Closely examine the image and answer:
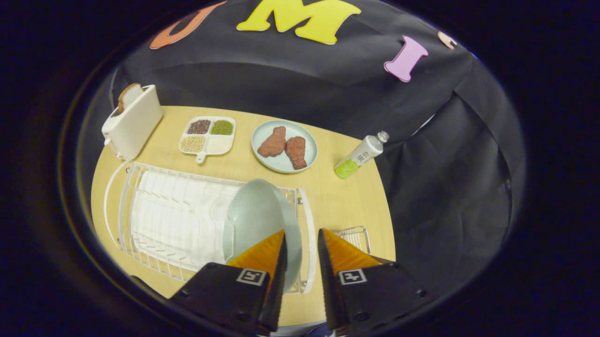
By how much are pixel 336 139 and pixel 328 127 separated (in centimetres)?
13.3

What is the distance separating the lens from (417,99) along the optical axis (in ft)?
1.645

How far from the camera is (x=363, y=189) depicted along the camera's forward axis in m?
0.508

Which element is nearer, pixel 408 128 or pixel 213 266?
pixel 213 266

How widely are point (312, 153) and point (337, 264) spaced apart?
419mm

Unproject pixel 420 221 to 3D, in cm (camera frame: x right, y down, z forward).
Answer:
(72.0, 34.6, 67.3)

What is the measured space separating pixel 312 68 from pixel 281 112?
262mm

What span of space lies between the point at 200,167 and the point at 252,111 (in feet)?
1.254

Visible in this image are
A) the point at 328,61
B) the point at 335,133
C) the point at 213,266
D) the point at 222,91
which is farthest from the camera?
the point at 335,133

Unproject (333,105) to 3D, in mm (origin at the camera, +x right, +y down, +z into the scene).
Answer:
(128, -335, 585)

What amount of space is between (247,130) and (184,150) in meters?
0.224

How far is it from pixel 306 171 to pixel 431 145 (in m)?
0.766

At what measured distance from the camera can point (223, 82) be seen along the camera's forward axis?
405 millimetres

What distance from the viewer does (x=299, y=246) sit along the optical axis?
4.79 inches

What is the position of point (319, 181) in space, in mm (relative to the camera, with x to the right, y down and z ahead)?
(46, 31, 456)

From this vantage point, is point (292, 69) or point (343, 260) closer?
point (343, 260)

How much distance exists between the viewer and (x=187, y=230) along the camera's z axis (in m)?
0.235

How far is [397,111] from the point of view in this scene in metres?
0.595

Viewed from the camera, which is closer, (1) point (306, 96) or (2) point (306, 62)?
(2) point (306, 62)

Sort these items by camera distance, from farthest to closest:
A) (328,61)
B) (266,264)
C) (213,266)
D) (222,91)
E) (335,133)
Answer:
(335,133) → (222,91) → (328,61) → (266,264) → (213,266)

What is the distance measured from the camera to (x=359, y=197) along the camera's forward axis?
48.0cm

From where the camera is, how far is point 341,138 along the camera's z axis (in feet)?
2.057

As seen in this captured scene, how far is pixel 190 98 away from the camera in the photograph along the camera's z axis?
418 mm
